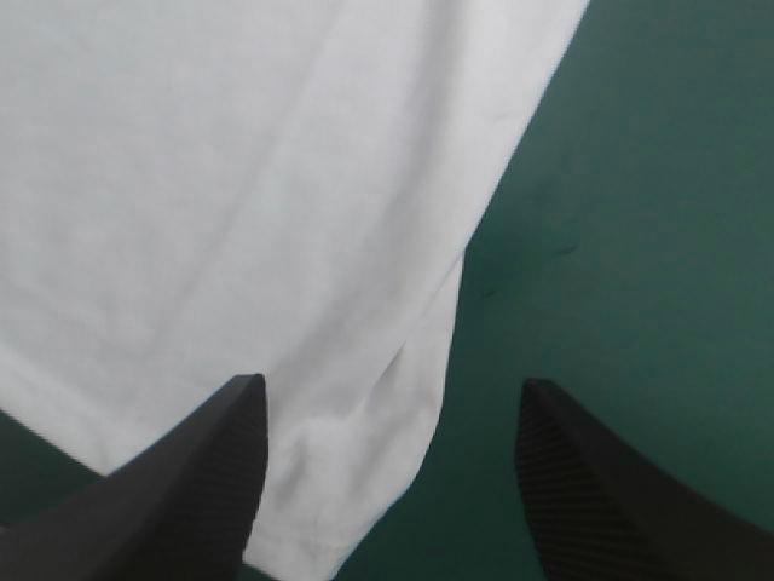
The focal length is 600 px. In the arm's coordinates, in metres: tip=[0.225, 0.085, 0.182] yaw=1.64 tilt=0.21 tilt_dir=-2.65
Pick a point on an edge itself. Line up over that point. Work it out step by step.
Edge itself: pixel (390, 386)
Where the gripper would land: (412, 304)
Error right in the picture ≈ -0.007 m
Error up in the picture ≈ -0.034 m
Picture right, in the arm's axes = (cos(yaw), sin(yaw)) = (cos(1.64), sin(1.64)) = (-0.069, 0.998)
Picture up, in the arm's axes = (-sin(yaw), cos(yaw)) = (-0.998, -0.069)
Move = error right * picture right + error up * picture up = -0.007 * (-0.069, 0.998) + (-0.034) * (-0.998, -0.069) = (0.034, -0.005) m
New position = tip + move = (0.225, 0.085) + (0.034, -0.005) = (0.259, 0.080) m
Distance to move = sqrt(0.034^2 + (-0.005)^2) = 0.034 m
Lined up to begin with (within 0.02 m)? 0.034 >= 0.02, so no
